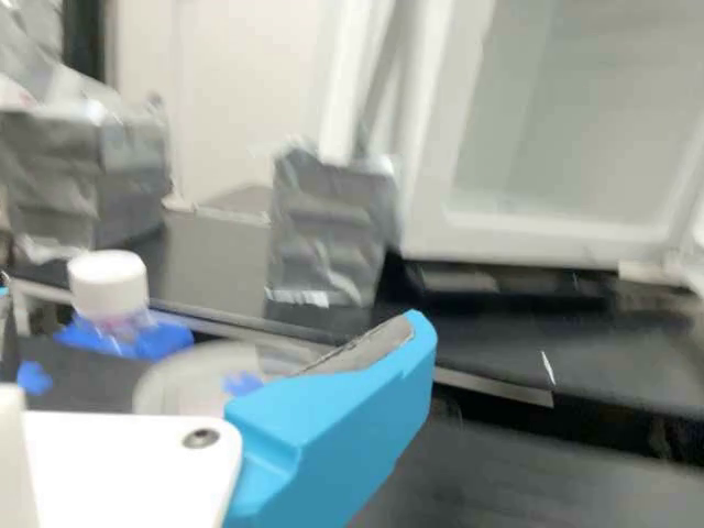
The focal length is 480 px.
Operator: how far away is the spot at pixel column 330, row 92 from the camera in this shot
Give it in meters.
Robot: Approximately 0.351 m
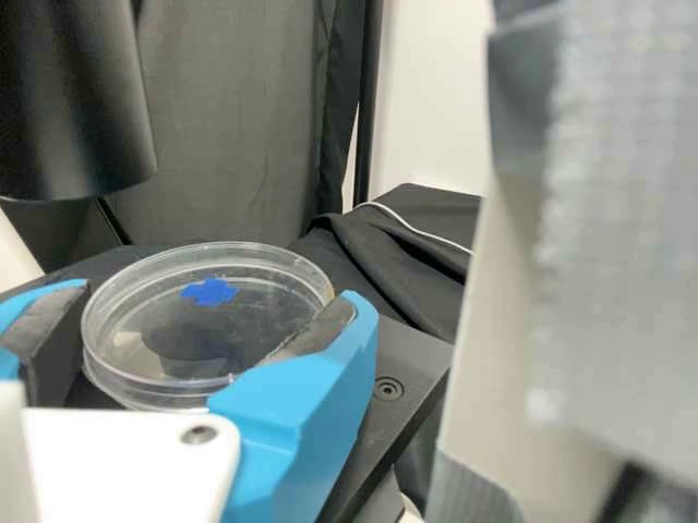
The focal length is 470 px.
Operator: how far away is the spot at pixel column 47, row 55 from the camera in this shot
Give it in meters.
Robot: Approximately 0.115 m
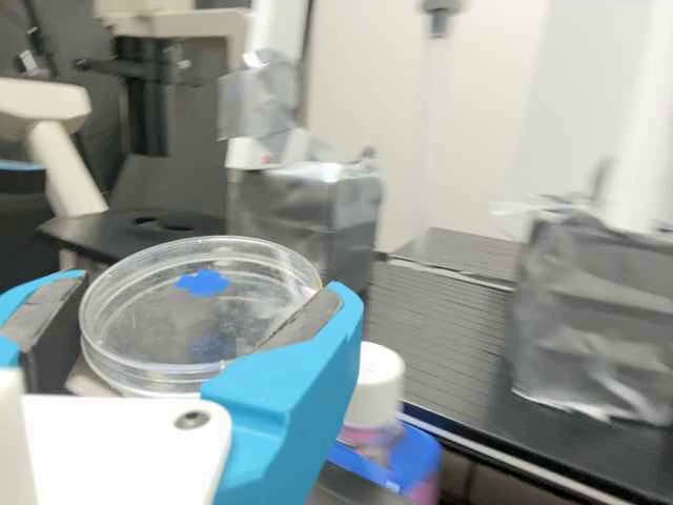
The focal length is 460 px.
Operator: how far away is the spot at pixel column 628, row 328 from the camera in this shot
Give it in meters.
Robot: Approximately 0.271 m
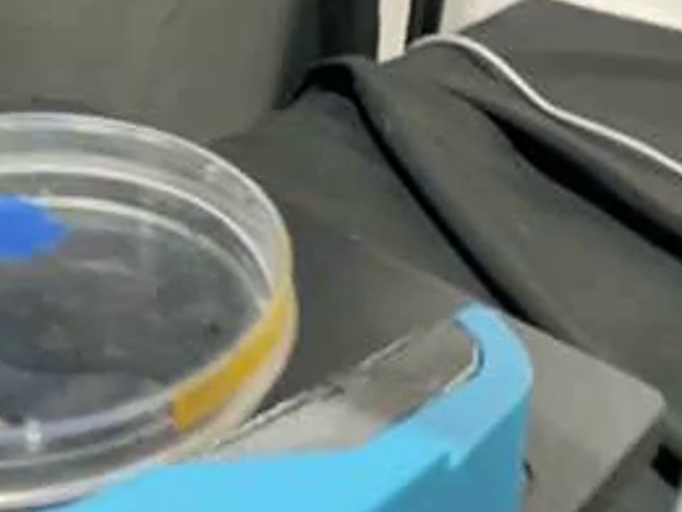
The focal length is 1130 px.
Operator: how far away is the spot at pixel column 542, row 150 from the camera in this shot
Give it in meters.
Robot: Approximately 0.637 m
